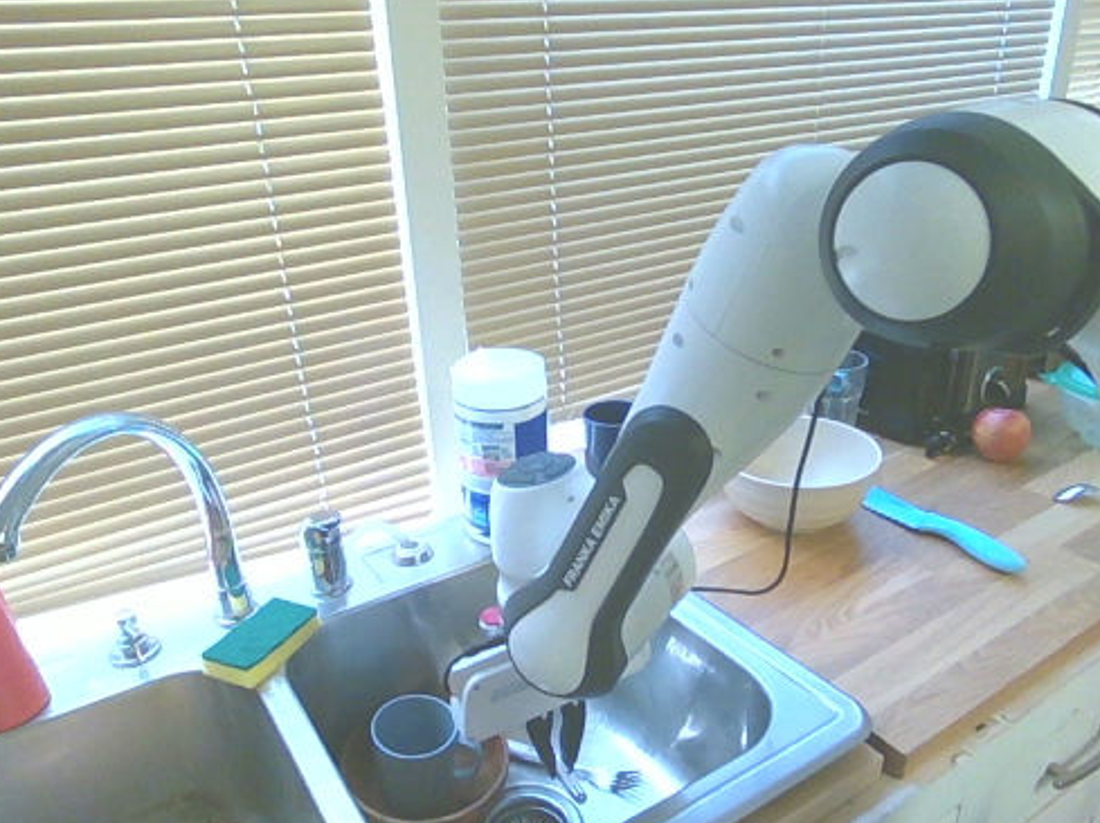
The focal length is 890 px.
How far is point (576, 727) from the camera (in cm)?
86.1
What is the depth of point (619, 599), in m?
0.59
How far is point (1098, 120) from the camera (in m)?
0.43
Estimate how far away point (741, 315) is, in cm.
51.7
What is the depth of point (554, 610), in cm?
61.6
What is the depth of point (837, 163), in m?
0.49
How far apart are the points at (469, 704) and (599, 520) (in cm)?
28.8
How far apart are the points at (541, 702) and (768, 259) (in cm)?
48.9
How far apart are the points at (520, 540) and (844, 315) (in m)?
0.33
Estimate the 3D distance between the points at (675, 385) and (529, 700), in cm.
39.0
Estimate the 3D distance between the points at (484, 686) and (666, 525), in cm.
30.3
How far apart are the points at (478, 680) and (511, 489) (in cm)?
18.2
